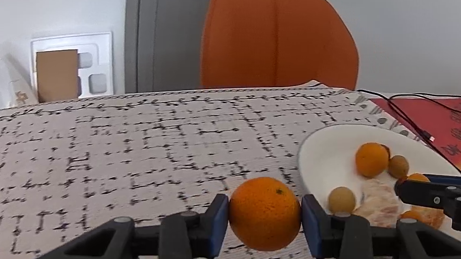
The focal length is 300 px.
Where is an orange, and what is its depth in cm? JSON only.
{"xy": [264, 209], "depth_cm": 13.7}
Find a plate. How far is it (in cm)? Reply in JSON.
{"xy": [326, 154], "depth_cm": 32.4}
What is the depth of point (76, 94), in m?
1.36
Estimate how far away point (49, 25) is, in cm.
118.2
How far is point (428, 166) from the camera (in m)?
0.33
